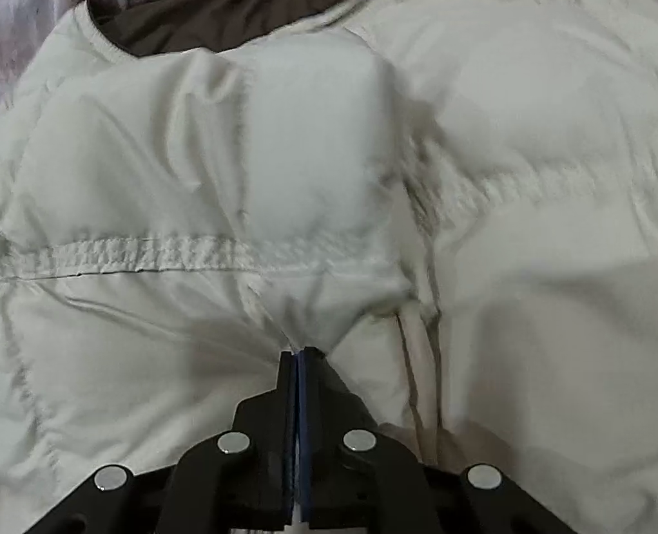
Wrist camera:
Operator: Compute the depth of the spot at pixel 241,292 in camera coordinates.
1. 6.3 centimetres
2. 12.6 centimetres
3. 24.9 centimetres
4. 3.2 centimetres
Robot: 2
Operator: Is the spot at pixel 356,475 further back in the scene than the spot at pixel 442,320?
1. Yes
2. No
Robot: 2
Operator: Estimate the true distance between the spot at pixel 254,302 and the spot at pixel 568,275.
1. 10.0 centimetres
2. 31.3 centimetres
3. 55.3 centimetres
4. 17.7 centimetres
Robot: 1
